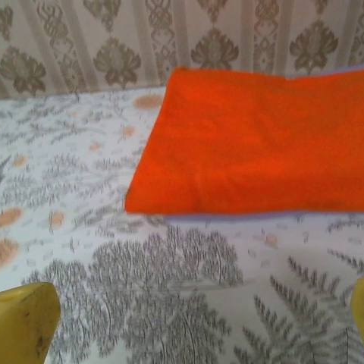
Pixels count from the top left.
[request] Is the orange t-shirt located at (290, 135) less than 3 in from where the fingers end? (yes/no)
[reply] no
